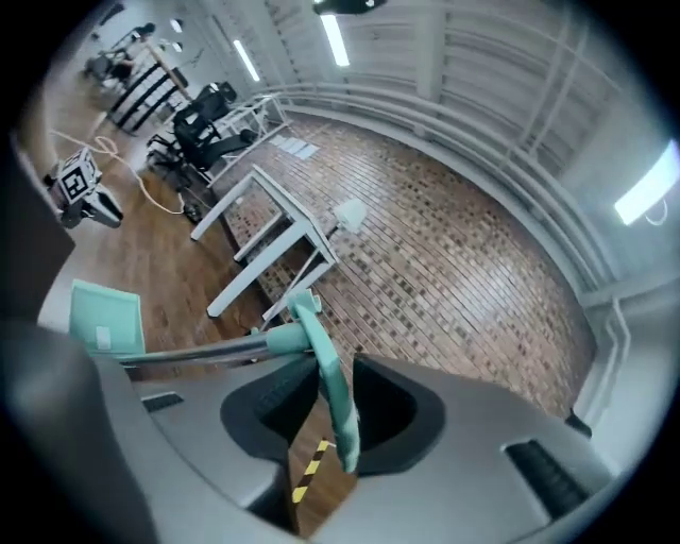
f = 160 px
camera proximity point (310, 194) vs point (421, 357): point (421, 357)
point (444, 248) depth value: 1.1m
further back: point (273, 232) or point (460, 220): point (273, 232)
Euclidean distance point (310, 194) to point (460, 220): 1.4m
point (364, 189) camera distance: 1.4m
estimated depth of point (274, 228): 1.5m
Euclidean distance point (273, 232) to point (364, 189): 1.0m
